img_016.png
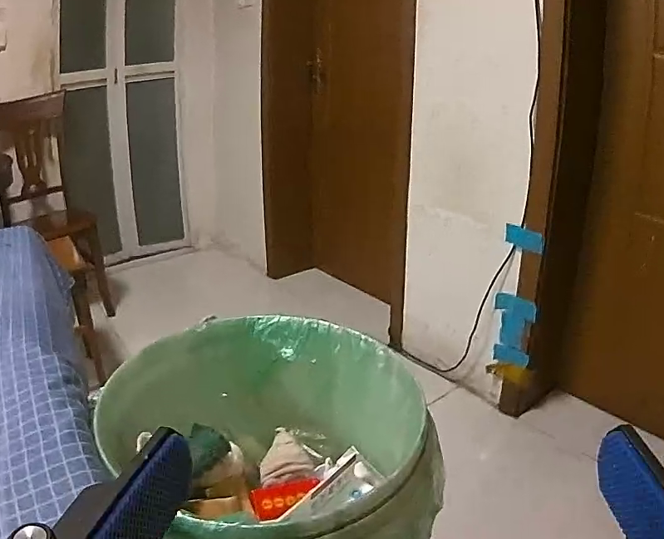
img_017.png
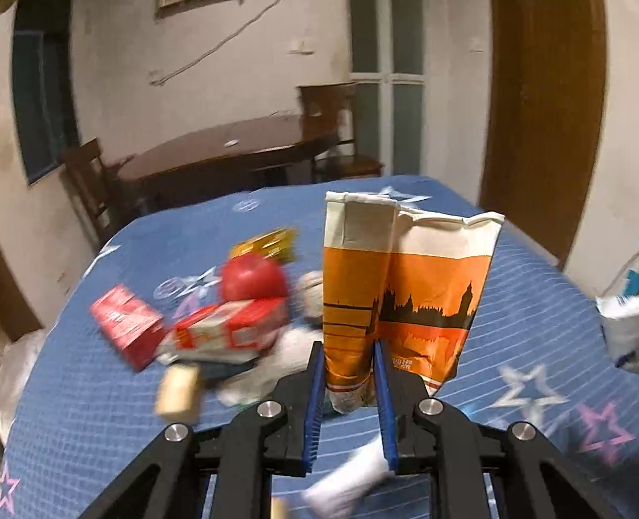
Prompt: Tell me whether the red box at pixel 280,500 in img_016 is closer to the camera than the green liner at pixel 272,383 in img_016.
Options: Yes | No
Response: Yes

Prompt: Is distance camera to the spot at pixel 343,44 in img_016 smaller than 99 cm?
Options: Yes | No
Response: No

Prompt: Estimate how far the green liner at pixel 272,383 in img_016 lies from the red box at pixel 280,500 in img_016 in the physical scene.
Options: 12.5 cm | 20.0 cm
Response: 12.5 cm

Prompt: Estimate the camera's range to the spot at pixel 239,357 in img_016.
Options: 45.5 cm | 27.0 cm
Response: 45.5 cm

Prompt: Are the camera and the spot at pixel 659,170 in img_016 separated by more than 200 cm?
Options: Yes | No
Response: No

